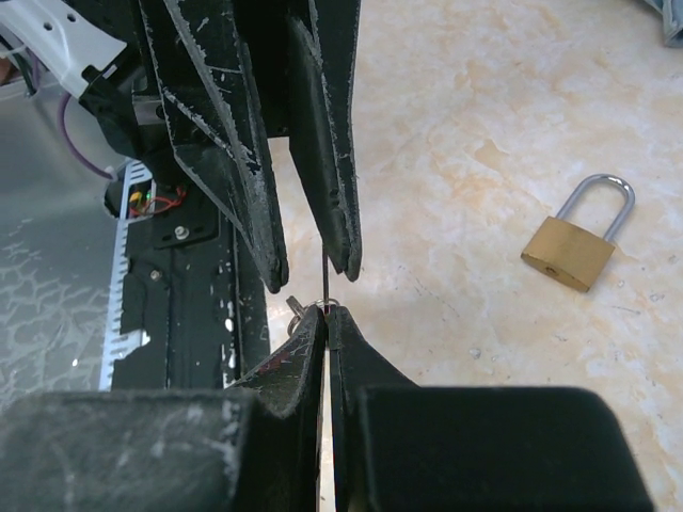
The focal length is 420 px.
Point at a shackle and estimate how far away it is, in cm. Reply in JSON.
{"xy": [613, 180], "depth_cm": 36.9}
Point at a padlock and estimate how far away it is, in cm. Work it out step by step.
Position in the image: (562, 251)
Edge pixels: (560, 211), (614, 247)
Size in the image = √((614 − 560)² + (247 − 211)²) = 65 px
Actual size ≈ 5.2 cm
Distance = focal length × actual size / size in the image = 420 × 5.2 / 65 = 33.6 cm
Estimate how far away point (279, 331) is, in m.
0.367
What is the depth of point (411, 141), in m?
0.440
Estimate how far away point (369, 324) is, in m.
0.354
